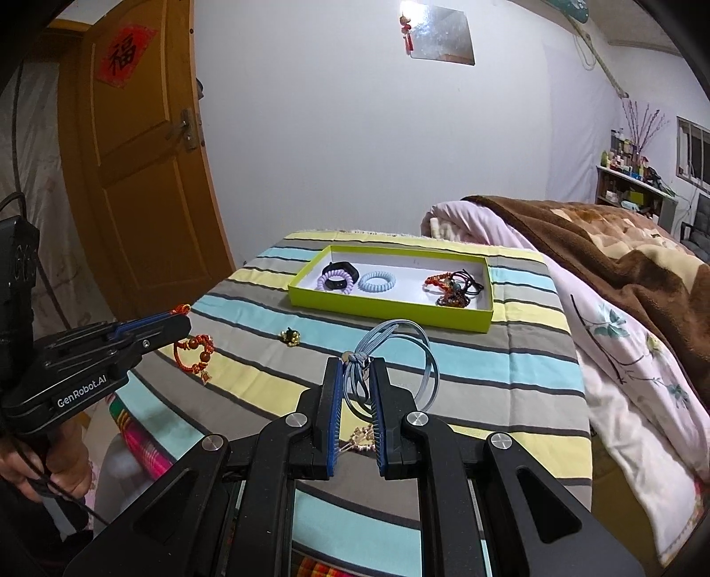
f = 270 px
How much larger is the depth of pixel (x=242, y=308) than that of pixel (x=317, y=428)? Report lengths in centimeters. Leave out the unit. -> 33
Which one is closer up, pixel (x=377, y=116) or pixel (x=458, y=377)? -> pixel (x=458, y=377)
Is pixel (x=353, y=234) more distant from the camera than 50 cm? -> yes
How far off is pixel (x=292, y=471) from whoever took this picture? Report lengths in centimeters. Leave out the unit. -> 6
